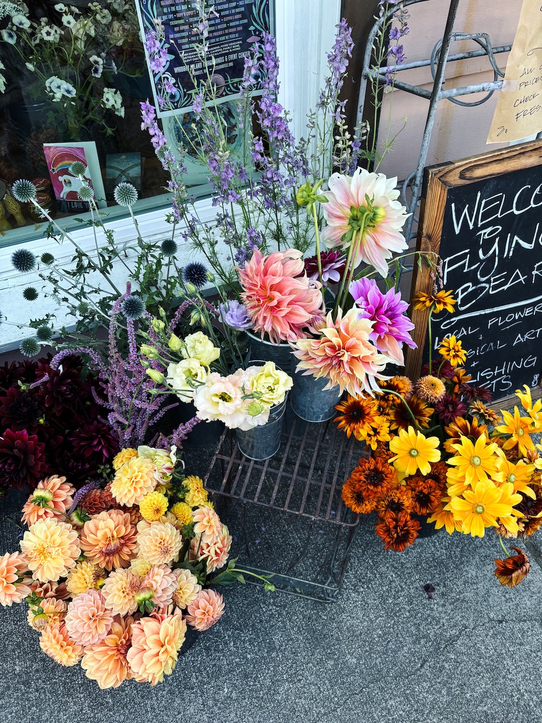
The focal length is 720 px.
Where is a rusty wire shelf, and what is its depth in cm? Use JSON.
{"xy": [295, 497], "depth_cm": 195.9}
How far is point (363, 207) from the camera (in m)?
1.282
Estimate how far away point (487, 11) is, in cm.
191.1
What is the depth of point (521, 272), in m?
1.811
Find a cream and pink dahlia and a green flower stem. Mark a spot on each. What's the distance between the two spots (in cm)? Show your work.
Cream and pink dahlia: at (365, 216), depth ≈ 126.8 cm
Green flower stem: at (345, 272), depth ≈ 135.6 cm
Offset in the image plane ≈ 9.1 cm
Depth offset = 135.6 − 126.8 = 8.8 cm
Total distance = √(offset in the image plane² + depth offset²) = √(9.1² + 8.8²) = 12.7 cm
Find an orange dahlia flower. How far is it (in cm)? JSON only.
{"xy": [343, 354], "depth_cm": 122.7}
